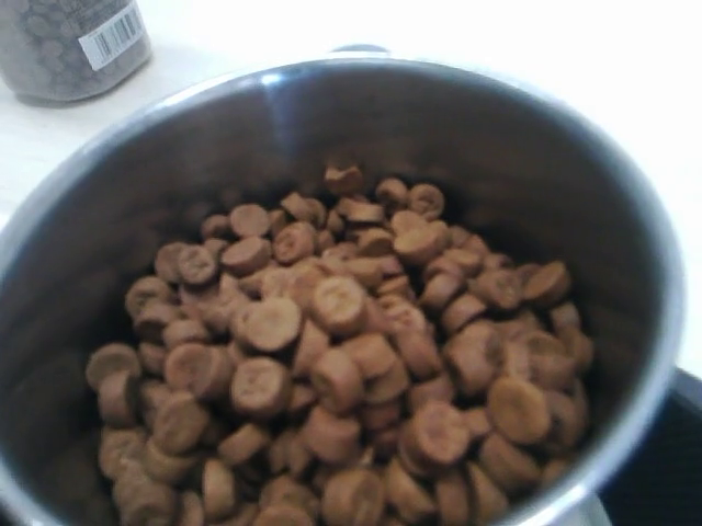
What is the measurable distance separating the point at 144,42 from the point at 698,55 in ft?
0.875

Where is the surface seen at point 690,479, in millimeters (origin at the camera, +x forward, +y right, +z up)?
(77, 48, -33)

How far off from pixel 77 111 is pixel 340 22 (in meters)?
0.146

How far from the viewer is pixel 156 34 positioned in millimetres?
303

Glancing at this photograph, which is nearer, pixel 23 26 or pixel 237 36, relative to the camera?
pixel 23 26

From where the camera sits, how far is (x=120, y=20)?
250 mm

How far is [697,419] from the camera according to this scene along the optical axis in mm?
78

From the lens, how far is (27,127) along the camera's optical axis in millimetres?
245

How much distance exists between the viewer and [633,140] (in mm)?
213

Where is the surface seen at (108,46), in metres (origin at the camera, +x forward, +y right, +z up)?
(0.250, -0.110, 0.091)

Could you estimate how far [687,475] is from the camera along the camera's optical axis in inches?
3.07

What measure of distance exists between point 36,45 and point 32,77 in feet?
0.057

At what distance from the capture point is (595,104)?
23.4 cm

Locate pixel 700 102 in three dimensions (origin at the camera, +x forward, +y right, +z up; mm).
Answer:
(229, 147, 60)

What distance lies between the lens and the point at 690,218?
179 millimetres

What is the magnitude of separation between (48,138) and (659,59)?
28.1 centimetres

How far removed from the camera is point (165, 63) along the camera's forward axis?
280mm

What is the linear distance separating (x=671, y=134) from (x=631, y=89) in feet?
0.122

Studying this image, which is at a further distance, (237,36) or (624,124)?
(237,36)

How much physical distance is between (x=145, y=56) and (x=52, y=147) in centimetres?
7.2
